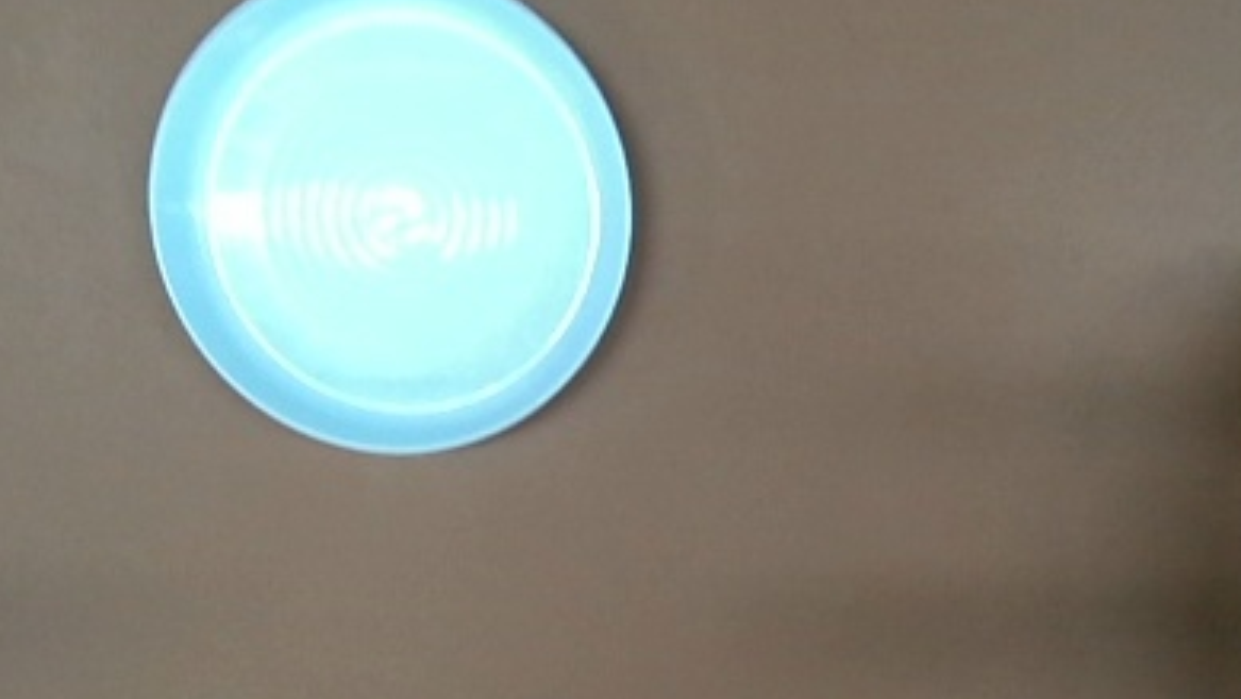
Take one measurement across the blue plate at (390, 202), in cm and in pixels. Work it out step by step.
Real size: about 18.4 cm
Opposite edges: (151, 205), (630, 205)
Size in pixels = 630 - 151 = 479 px
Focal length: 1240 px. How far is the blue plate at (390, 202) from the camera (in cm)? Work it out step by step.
Distance from the camera = focal length * real size / size in pixels = 1240 * 18.4 / 479 = 47.6 cm
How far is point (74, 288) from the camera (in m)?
0.49
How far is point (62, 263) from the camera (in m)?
0.49
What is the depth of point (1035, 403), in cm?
51.8
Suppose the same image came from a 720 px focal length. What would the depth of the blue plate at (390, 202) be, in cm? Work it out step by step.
Distance from the camera = focal length * real size / size in pixels = 720 * 18.4 / 479 = 27.7 cm
